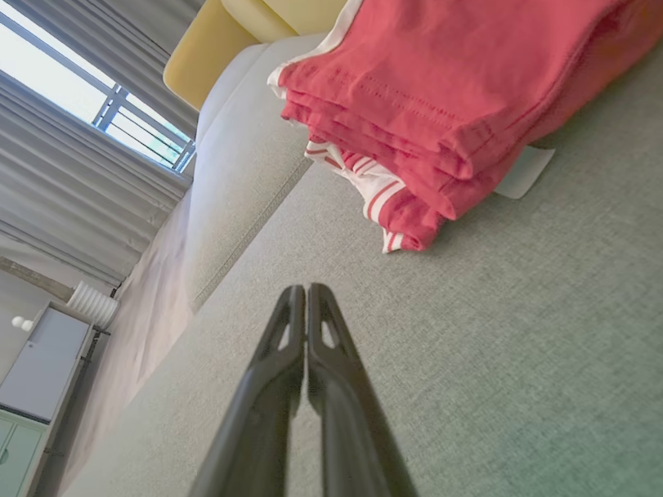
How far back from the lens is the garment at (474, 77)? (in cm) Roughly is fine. 17 cm
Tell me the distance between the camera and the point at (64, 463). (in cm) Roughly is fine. 203 cm
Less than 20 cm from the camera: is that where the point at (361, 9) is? Nope
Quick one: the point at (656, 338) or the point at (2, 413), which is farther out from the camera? The point at (2, 413)
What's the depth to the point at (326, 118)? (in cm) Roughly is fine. 22 cm
